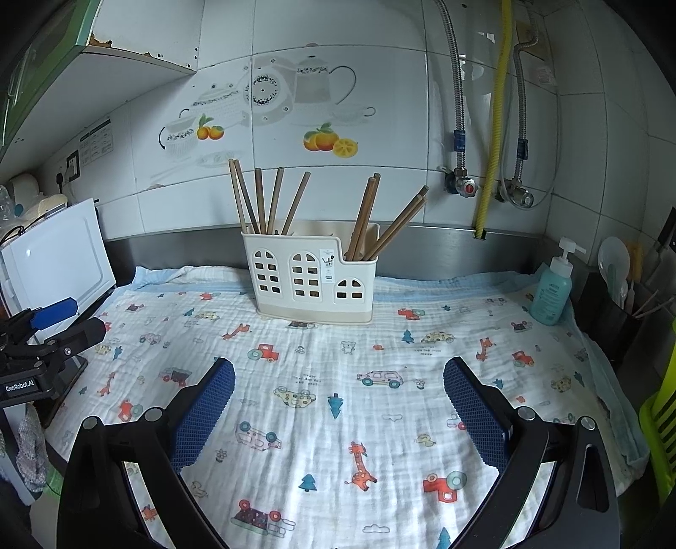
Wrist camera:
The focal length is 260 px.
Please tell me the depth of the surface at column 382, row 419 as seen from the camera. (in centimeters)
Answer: 25.4
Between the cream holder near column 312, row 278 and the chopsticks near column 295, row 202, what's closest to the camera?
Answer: chopsticks
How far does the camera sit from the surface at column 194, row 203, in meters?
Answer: 0.488
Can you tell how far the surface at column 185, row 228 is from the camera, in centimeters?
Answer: 51.6
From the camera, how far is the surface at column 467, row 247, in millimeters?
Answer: 483
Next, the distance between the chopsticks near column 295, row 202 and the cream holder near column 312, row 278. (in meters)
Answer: 0.110
